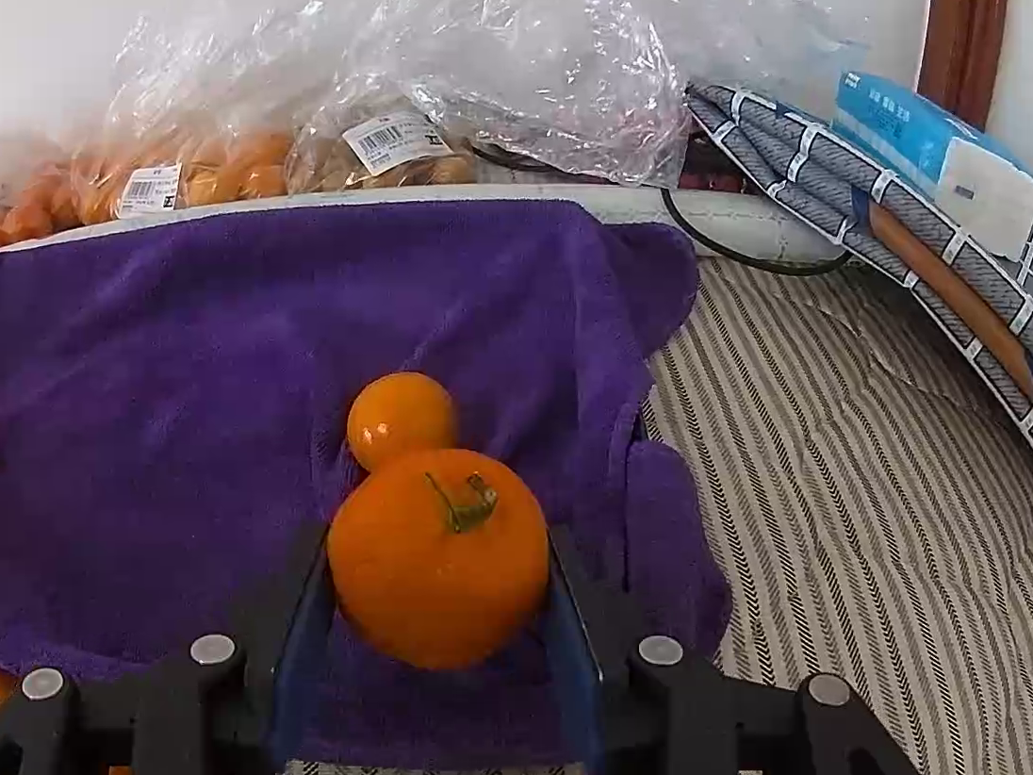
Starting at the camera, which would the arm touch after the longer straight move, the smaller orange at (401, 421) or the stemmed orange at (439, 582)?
the smaller orange
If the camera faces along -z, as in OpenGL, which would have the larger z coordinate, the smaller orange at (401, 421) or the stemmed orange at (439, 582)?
the stemmed orange
